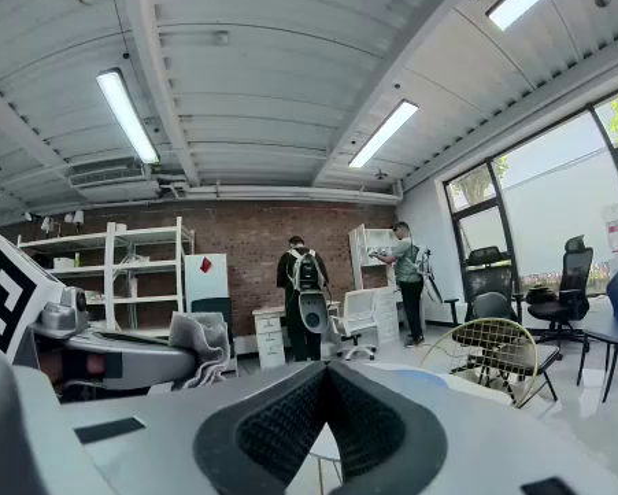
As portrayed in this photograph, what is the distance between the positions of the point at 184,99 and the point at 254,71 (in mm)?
779

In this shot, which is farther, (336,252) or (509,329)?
(336,252)

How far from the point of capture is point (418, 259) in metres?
2.47

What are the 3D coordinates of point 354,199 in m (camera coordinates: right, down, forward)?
(0.816, -0.885, 3.697)

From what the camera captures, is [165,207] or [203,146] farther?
[165,207]

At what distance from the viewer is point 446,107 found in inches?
76.78

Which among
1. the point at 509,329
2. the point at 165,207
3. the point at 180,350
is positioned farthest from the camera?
the point at 165,207

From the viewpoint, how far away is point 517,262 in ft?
6.74

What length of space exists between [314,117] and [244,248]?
211.2 cm

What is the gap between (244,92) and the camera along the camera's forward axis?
180.4 centimetres

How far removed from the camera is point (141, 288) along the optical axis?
2718 millimetres

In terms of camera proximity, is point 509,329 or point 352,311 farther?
point 352,311

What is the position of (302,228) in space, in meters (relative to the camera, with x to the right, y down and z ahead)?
(-0.118, -0.329, 3.540)

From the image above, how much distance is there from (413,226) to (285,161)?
2.63 meters

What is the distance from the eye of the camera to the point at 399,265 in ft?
8.61

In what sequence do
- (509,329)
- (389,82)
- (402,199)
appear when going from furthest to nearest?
1. (402,199)
2. (389,82)
3. (509,329)

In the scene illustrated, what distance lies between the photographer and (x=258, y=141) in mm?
2602

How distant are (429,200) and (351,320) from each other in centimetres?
255.9

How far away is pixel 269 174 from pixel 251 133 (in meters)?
0.99

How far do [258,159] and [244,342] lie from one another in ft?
8.90

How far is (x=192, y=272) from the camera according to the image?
7.899ft

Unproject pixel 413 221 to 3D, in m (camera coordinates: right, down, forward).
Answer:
(2.018, -0.529, 3.743)

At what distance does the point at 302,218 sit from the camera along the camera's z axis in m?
3.58
